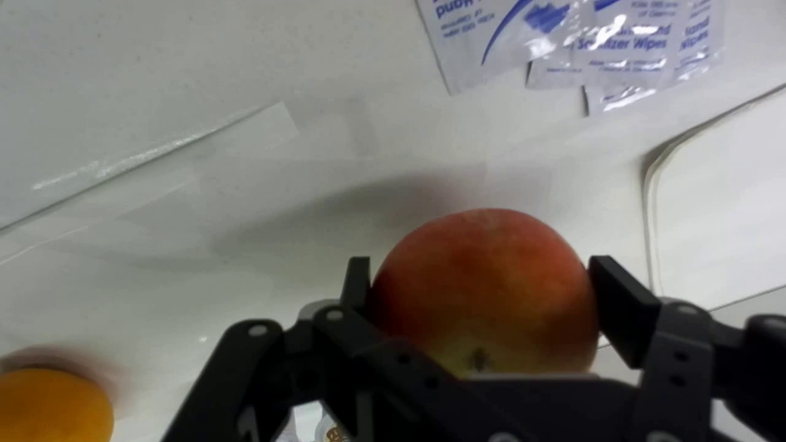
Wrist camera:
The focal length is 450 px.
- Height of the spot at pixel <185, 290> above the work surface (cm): 0.0
